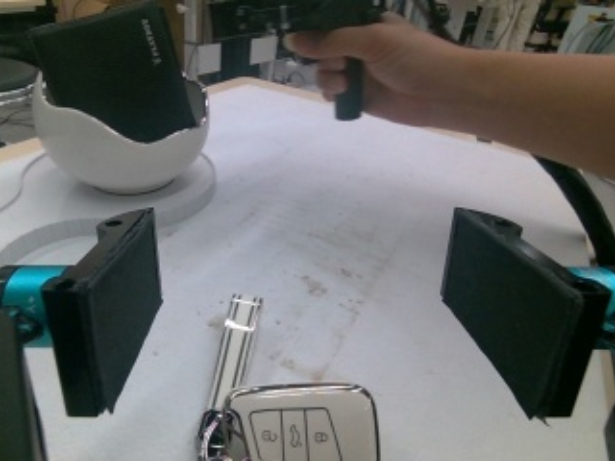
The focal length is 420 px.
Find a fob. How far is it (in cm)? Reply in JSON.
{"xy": [291, 421], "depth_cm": 17.4}
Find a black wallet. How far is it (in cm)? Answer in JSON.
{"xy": [104, 52], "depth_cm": 30.6}
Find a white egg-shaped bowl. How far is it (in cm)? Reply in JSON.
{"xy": [116, 164], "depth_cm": 29.9}
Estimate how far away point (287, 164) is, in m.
0.449
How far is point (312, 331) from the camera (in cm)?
25.2
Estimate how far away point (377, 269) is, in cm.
30.7
